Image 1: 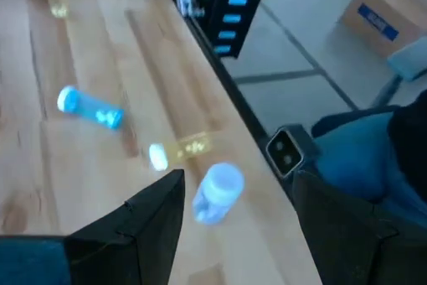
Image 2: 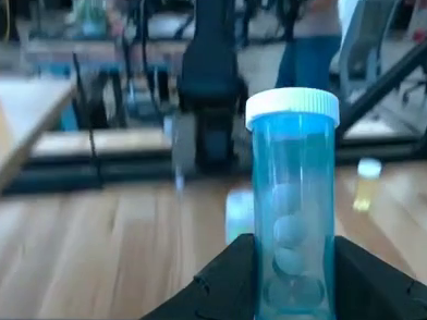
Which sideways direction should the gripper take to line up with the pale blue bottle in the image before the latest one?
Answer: left
